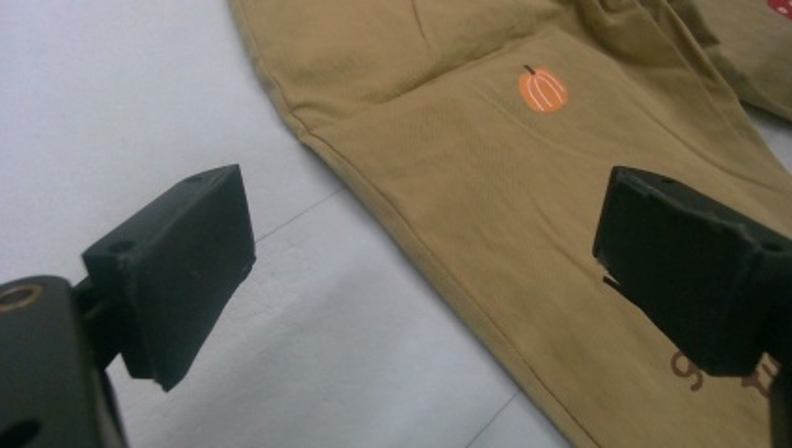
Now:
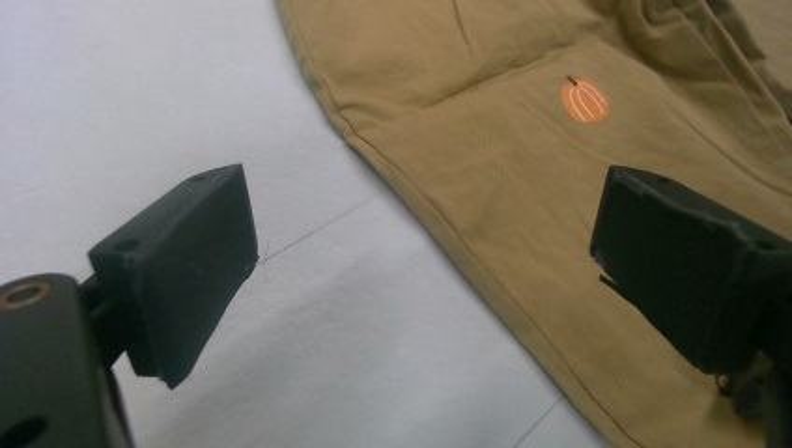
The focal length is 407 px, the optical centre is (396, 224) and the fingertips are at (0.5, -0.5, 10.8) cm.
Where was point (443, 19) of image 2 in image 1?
[400, 13]
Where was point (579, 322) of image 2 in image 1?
[535, 314]
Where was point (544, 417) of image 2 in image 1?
[499, 413]
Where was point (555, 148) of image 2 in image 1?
[512, 138]
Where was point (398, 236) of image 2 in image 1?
[352, 235]
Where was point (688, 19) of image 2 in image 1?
[642, 6]
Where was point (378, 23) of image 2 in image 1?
[333, 19]
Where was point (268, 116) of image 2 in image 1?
[220, 119]
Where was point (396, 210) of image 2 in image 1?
[350, 208]
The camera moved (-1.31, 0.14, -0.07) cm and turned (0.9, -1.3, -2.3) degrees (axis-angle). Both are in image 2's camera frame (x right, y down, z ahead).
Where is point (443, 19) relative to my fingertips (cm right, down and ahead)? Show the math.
Same point in image 1: (400, 13)
Lens distortion: small
Corrected for the turn = (400, 13) rotated by (-0.9, 1.3, 2.3) degrees = (417, 21)
Shift in x = 417 − 443 = -26 px
Pixels from centre = 417 − 396 = 21 px
Depth = (focal length × move right − pixels from centre × move ahead) ÷ shift = (407 × (-1.31) − 21 × (-0.07)) ÷ (-26) = (-533.17 − (-1.47)) ÷ (-26) = -531.7 ÷ (-26) = 20.5 cm
Right of the camera = (x − centre x) × depth ÷ focal length = (443 − 396) × 20.5 ÷ 407 = 2.4 cm
Down from the camera = (y − centre y) × depth ÷ focal length = (19 − 224) × 20.5 ÷ 407 = -10.3 cm
Offset = (right, down, depth) − fingertips = (2.4, -10.3, 20.5) − (0.5, -0.5, 10.8) = (1.9, -9.8, 9.7) cm
Between the fingers? no
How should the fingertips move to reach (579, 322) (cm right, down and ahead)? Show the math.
Same point in image 1: (535, 314)
Lens distortion: small
Corrected for the turn = (535, 314) rotated by (-0.9, 1.3, 2.3) degrees = (542, 327)
Shift in x = 542 − 579 = -37 px
Pixels from centre = 542 − 396 = 146 px
Depth = (focal length × move right − pixels from centre × move ahead) ÷ shift = (407 × (-1.31) − 146 × (-0.07)) ÷ (-37) = (-533.17 − (-10.22)) ÷ (-37) = -522.95 ÷ (-37) = 14.1 cm
Right of the camera = (x − centre x) × depth ÷ focal length = (579 − 396) × 14.1 ÷ 407 = 6.3 cm
Down from the camera = (y − centre y) × depth ÷ focal length = (322 − 224) × 14.1 ÷ 407 = 3.4 cm
Offset = (right, down, depth) − fingertips = (6.3, 3.4, 14.1) − (0.5, -0.5, 10.8) = (5.8, 3.9, 3.3) cm
Between the fingers? no
